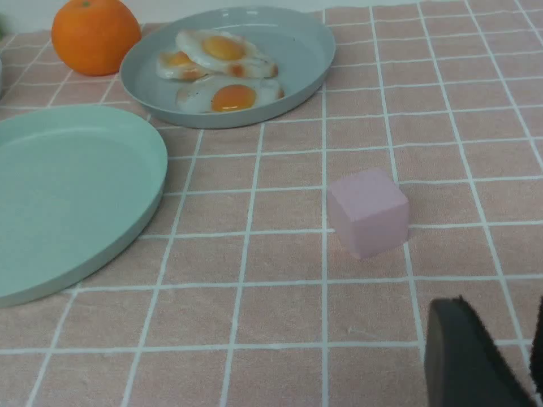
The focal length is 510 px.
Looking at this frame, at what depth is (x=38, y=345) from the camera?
28.0 cm

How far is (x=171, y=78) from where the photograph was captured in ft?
1.509

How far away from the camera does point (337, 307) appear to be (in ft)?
0.890

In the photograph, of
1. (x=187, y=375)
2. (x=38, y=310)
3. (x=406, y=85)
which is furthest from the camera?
(x=406, y=85)

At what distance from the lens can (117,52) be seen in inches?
18.81

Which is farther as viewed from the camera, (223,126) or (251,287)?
(223,126)

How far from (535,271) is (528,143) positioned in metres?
0.116

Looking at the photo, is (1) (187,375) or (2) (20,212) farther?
(2) (20,212)

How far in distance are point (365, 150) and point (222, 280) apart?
143mm

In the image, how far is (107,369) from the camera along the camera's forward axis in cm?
26.3

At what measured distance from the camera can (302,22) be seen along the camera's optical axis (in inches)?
19.44

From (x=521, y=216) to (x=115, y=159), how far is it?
28.2 cm

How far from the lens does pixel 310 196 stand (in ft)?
1.107

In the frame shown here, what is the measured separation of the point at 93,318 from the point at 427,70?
32.3cm

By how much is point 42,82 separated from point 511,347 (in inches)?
18.02

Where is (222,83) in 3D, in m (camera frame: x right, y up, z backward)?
(-0.042, 0.102, -0.439)

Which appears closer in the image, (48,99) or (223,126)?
(223,126)

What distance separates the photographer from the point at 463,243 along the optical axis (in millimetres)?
292

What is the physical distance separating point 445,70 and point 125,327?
0.325m

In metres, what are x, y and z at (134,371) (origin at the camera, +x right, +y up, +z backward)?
(-0.068, -0.084, -0.260)

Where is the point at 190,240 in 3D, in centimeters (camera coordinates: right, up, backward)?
(-5.0, -2.3, -32.2)

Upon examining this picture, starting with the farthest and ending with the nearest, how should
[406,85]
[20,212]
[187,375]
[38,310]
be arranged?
[406,85] → [20,212] → [38,310] → [187,375]

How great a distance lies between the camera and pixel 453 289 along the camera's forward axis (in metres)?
0.270
